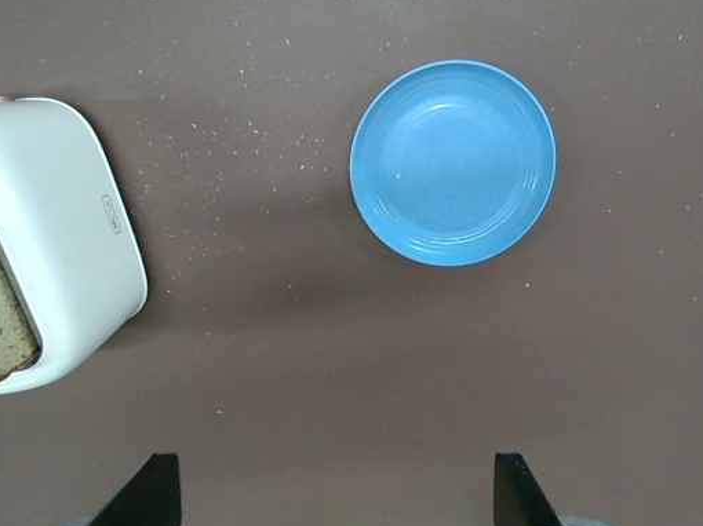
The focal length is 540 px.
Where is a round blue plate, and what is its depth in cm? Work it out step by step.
Location: (452, 160)
Edges: (350, 163), (554, 163)
Apparent size = 554 - 350 = 204 px
Physical size ≈ 19.7 cm
Depth = focal length · physical size / apparent size = 540 · 19.7 / 204 = 52.1 cm
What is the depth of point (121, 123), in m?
0.51
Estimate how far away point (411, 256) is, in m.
0.54
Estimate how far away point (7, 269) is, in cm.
39.1
